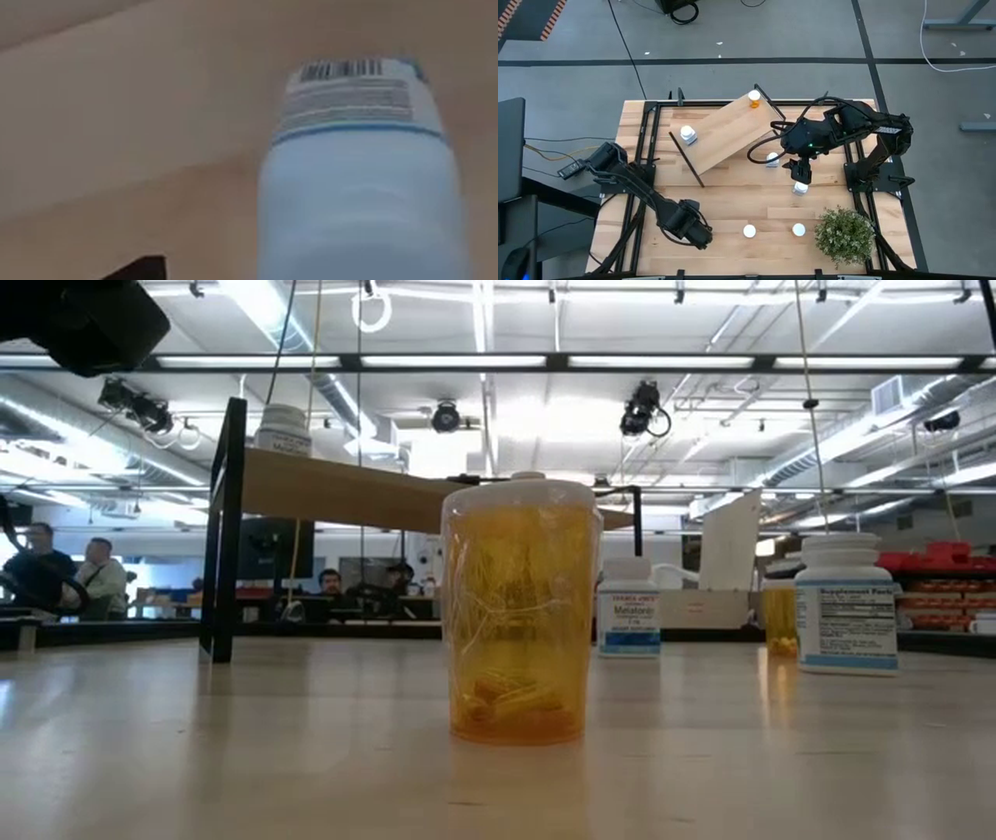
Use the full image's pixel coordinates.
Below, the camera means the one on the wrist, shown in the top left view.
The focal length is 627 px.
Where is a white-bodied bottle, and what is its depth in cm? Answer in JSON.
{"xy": [362, 261], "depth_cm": 9.6}
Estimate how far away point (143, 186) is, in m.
0.188
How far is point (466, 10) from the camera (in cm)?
15.9
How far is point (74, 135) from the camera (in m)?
0.182
